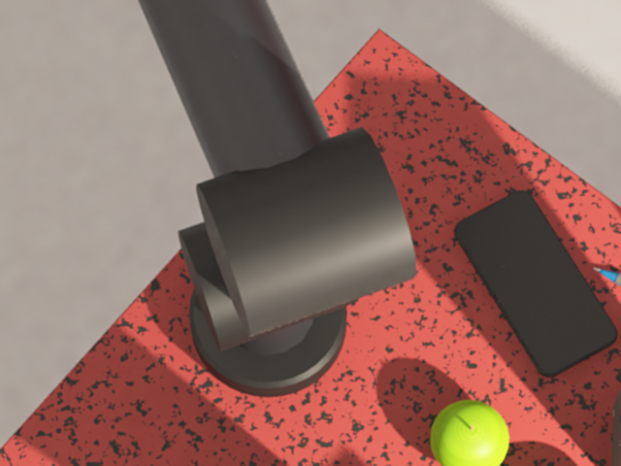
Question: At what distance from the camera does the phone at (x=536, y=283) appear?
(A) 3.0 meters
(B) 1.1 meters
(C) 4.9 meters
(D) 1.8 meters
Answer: (D)

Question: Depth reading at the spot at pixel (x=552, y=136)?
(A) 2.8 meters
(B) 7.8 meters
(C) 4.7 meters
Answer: (A)

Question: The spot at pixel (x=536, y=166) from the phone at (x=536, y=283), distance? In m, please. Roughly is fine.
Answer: 0.1 meters.

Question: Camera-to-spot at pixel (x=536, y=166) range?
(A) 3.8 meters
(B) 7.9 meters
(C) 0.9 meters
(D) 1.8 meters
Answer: (D)

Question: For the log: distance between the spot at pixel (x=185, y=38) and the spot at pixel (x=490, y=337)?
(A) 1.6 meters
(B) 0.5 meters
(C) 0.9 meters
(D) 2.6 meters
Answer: (B)

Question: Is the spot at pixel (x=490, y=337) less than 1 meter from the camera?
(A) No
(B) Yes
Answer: (A)

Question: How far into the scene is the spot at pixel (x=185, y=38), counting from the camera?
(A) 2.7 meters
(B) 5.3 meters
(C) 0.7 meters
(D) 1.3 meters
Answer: (D)

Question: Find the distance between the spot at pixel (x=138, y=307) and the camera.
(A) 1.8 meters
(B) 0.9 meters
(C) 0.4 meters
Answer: (A)

